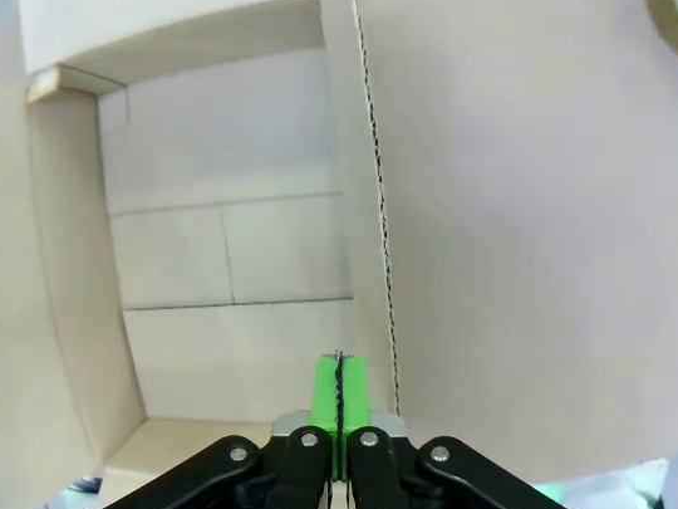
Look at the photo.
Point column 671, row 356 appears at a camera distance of 361 mm.
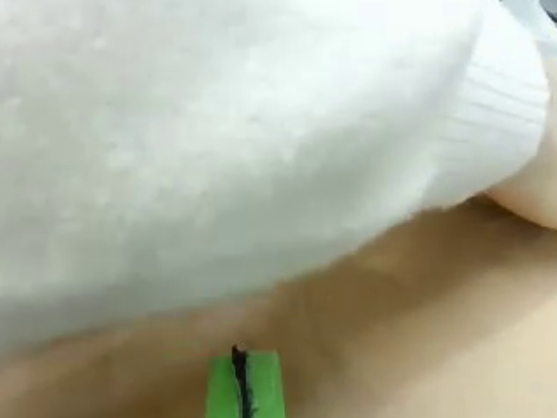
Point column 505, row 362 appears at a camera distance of 185 mm.
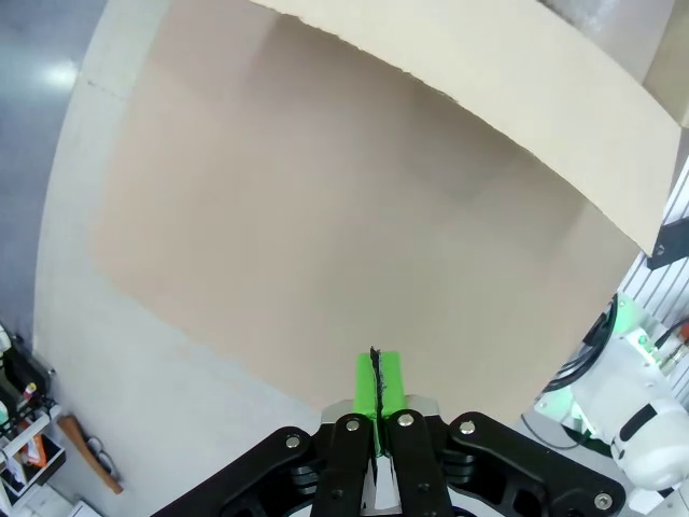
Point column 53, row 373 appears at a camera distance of 1838 mm.
